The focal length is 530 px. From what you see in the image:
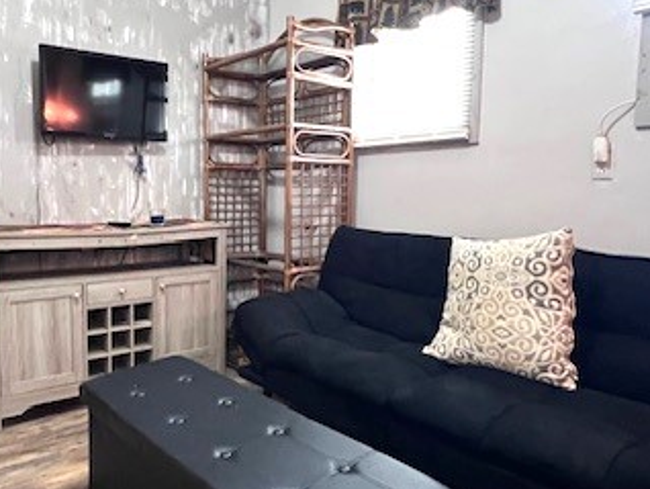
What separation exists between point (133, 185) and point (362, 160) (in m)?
1.30

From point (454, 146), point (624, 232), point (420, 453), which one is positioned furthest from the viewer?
point (454, 146)

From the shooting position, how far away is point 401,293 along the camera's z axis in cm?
248

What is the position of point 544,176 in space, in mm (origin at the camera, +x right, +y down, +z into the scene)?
(874, -280, 2374)

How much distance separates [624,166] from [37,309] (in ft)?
8.01

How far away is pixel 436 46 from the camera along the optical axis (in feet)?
8.94

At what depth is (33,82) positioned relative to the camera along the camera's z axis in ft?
8.12

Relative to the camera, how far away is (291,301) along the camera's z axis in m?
2.50

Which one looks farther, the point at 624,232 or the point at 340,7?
the point at 340,7

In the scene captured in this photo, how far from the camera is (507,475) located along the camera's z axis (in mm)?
1558

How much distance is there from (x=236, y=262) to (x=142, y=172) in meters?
0.81

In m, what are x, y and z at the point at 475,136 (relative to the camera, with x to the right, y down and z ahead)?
(0.65, -0.50, 2.57)

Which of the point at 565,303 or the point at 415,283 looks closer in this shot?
the point at 565,303

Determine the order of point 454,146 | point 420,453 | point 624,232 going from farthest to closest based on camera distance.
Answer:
point 454,146 > point 624,232 > point 420,453

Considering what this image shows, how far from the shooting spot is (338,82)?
2.90m

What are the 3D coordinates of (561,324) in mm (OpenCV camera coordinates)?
(754, 262, 1915)

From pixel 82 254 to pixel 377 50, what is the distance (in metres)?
1.97

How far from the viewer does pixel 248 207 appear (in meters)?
3.45

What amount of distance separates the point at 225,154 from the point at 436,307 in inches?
67.1

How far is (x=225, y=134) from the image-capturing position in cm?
311

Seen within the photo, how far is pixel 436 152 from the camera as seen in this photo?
2.72 metres

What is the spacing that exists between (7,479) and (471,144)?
2.37 metres

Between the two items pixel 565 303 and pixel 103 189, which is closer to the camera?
pixel 565 303
